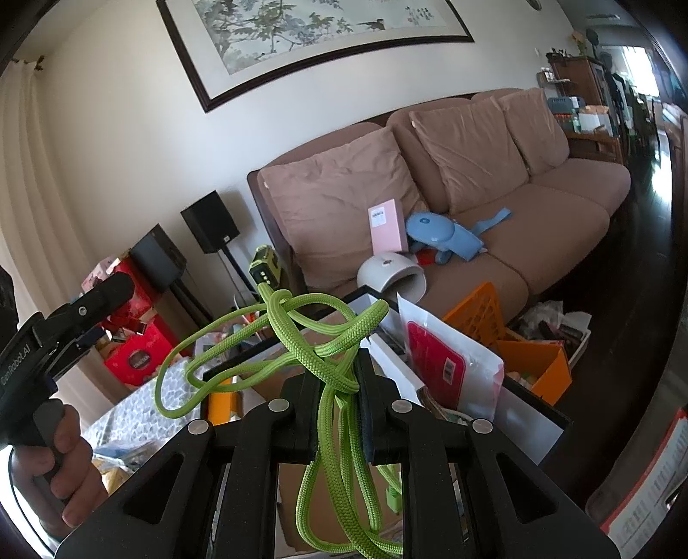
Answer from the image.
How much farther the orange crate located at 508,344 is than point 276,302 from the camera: seventeen inches.
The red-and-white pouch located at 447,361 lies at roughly nine inches from the camera.
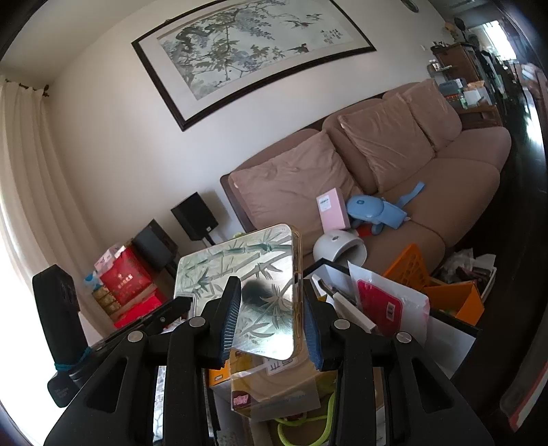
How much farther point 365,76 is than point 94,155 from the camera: seven inches.
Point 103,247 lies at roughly forty-two inches from the camera.
